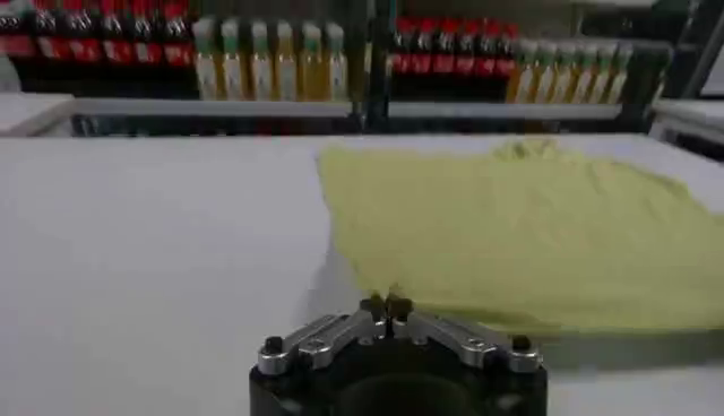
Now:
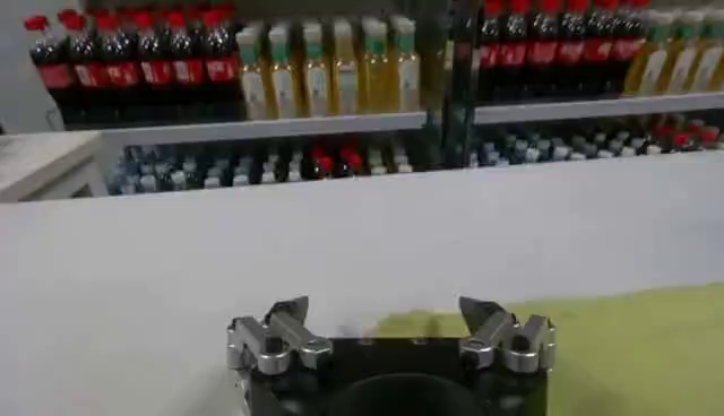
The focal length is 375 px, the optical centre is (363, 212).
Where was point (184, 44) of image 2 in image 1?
[145, 28]
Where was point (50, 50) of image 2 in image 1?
[15, 22]
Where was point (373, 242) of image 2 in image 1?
[292, 168]
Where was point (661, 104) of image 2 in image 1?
[531, 112]
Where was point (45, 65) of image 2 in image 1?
[9, 35]
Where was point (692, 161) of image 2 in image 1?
[507, 140]
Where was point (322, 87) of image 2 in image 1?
[266, 77]
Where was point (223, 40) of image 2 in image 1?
[180, 28]
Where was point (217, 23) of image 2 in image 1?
[175, 13]
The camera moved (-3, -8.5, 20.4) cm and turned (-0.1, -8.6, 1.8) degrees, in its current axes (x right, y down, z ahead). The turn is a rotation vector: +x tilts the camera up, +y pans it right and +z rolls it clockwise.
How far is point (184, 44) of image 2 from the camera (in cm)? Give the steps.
In image 1: (145, 28)
Lens distortion: small
With the camera's turn undone = (145, 28) rotated by (0.1, 8.6, -1.8) degrees = (209, 46)
Shift in x = 209 - 184 = 25 px
Pixels from centre = 209 - 363 = -154 px
Depth = (focal length * move right - pixels from centre * move ahead) / shift = (375 * (-3) - (-154) * 20.4) / 25 = (-1125 - (-3141.6)) / 25 = 2016.6 / 25 = 80.7 cm
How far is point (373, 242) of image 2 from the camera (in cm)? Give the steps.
In image 1: (292, 168)
Lens distortion: small
With the camera's turn undone = (292, 168) rotated by (0.1, 8.6, -1.8) degrees = (348, 169)
Shift in y = 169 - 242 = -73 px
Pixels from centre = 169 - 212 = -43 px
Depth = (focal length * move down - pixels from centre * move ahead) / shift = (375 * (-8.5) - (-43) * 20.4) / (-73) = (-3187.5 - (-877.2)) / (-73) = -2310.3 / (-73) = 31.6 cm
